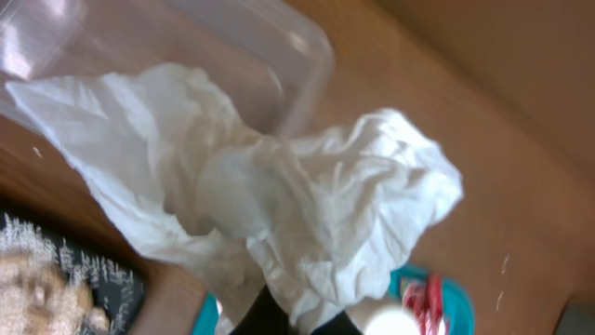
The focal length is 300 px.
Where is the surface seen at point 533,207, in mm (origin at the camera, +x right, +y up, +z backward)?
(306, -52, -390)

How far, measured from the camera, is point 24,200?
0.295 m

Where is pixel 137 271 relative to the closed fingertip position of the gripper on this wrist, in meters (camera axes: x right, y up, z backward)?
(-0.166, -0.073, -0.215)

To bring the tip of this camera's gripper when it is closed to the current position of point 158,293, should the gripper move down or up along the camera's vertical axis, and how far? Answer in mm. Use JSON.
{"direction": "down", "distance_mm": 97}

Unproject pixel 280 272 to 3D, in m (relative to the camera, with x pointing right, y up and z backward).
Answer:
(-0.005, -0.027, -0.079)

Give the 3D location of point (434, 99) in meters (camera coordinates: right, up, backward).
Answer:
(0.169, 0.086, -0.374)

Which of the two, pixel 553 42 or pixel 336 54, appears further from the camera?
pixel 553 42

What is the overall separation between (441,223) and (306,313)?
0.352 m

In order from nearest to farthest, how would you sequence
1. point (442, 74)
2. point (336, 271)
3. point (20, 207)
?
point (336, 271) < point (20, 207) < point (442, 74)

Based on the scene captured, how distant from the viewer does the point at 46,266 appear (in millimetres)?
288

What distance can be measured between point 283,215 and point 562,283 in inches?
19.18

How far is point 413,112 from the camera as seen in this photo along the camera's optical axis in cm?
36.9

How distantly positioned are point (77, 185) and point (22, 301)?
0.366 feet

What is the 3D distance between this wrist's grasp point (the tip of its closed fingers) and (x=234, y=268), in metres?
0.022

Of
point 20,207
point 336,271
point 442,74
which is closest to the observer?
point 336,271

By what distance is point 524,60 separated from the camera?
39.6 centimetres

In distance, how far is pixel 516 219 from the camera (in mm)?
386

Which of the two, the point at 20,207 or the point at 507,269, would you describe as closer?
the point at 20,207

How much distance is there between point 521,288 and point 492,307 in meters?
0.048

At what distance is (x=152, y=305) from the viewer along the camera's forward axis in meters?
0.311

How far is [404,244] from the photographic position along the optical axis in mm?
91

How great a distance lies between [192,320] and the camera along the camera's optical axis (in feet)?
1.041

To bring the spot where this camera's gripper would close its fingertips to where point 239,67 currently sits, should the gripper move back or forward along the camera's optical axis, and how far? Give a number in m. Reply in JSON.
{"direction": "forward", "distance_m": 0.241}

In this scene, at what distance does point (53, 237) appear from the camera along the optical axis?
0.296 meters

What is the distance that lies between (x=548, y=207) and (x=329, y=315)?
465 mm

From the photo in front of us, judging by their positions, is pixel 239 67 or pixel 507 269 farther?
pixel 507 269

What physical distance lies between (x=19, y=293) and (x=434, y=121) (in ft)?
1.531
